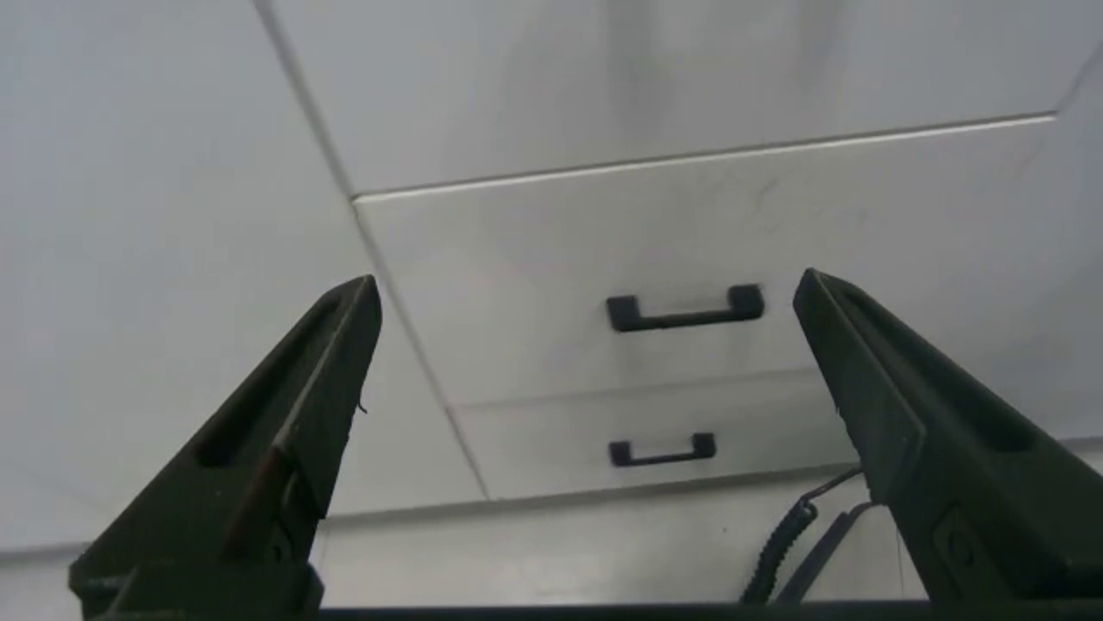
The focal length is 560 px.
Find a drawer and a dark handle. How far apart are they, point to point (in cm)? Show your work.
Drawer: pixel (883, 209), depth ≈ 32.1 cm
Dark handle: pixel (702, 440), depth ≈ 53.5 cm
Offset in the image plane ≈ 18.8 cm
Depth offset = 53.5 - 32.1 = 21.4 cm
Total distance = sqrt(offset in the image plane^2 + depth offset^2) = sqrt(18.8^2 + 21.4^2) = 28.5 cm
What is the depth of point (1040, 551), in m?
0.063
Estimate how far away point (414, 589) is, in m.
0.677
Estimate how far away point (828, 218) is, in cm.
32.2
